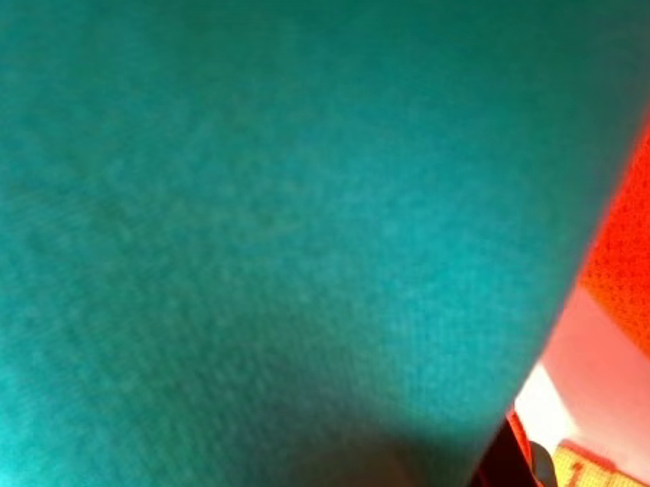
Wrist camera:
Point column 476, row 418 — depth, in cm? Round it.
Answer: 6
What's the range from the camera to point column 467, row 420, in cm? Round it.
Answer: 6
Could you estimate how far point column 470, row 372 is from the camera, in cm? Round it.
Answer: 6
